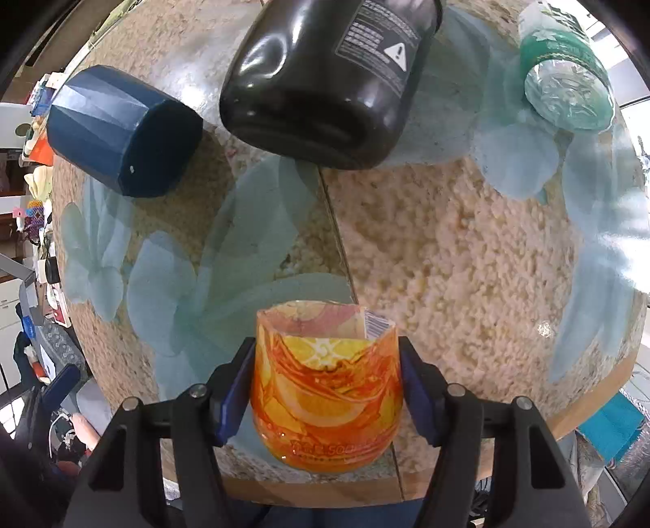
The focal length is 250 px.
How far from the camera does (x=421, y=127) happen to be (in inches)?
4.12

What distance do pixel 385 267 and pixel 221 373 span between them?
3.47 inches

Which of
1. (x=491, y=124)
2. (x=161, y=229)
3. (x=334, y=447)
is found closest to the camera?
(x=334, y=447)

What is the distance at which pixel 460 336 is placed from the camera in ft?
0.40

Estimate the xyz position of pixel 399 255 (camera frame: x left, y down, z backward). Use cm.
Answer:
(-3.5, -1.1, -11.9)

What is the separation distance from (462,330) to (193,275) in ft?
0.52

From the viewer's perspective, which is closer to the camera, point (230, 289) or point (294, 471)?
point (230, 289)

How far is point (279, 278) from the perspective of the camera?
12.9cm

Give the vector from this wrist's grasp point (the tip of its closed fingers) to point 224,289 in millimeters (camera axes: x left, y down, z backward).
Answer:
(60, -29, -5)

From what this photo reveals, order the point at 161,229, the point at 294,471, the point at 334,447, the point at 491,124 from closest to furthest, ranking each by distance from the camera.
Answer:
the point at 334,447 → the point at 491,124 → the point at 161,229 → the point at 294,471

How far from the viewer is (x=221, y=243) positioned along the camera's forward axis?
0.425ft

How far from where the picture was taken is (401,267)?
0.393 ft

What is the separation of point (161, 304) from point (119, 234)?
0.07m

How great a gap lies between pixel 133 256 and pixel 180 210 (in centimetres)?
5.9

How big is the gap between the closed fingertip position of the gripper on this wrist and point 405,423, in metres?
0.08

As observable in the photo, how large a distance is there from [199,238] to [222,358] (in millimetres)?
76

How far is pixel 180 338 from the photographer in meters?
0.15

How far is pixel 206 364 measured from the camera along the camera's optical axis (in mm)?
148

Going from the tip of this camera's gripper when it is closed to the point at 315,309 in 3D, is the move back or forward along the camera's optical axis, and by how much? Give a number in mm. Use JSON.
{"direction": "back", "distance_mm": 33}

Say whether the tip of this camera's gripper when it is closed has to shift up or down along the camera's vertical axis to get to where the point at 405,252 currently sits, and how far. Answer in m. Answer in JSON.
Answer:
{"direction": "up", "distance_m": 0.048}

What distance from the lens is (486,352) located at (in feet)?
0.40

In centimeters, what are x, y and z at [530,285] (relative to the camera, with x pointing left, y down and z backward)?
(-11.9, 0.5, -11.1)

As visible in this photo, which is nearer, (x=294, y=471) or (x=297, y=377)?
(x=297, y=377)

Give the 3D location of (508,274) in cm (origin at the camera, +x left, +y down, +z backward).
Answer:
(-10.0, -0.1, -11.2)

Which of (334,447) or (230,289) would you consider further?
(230,289)

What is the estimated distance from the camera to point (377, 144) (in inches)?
2.64

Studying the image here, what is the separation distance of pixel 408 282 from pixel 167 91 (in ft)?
0.68
